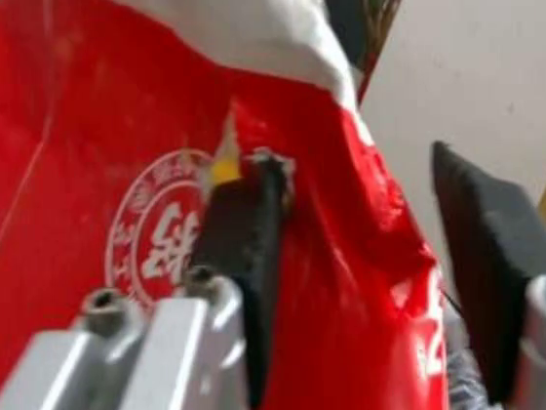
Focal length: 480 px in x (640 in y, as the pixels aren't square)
Q1. For the log: distance between the surface at (405,107) and the surface at (520,130)?
1. 1.01 m 2. 0.48 m
A1. 2.

Q2. From the camera, how far is the surface at (520,130)?
1. 15.08 m 2. 1.59 m 3. 3.37 m 4. 7.13 m
A2. 2.

Q3. What depth would a depth sensor at the camera report for the surface at (405,107)?
1. 3.58 m 2. 1.05 m 3. 6.58 m 4. 1.94 m
A3. 4.

Q4. Give the depth of the surface at (410,52) relative to the camera.
1. 1.94 m 2. 5.12 m 3. 3.15 m
A4. 1.

Q5. The surface at (374,1) or the surface at (515,153): which one is farther away from the camera?
1. the surface at (374,1) 2. the surface at (515,153)
A5. 1.

Q6. Checking: how far is the surface at (530,25) from my camera right now?
1. 1.59 m 2. 3.29 m
A6. 1.

Q7. how far the surface at (374,1) from the surface at (515,153)
1. 0.45 m 2. 0.75 m 3. 1.23 m
A7. 3.

Q8. Camera distance of the surface at (521,93)?
1. 1.60 m 2. 0.86 m
A8. 1.

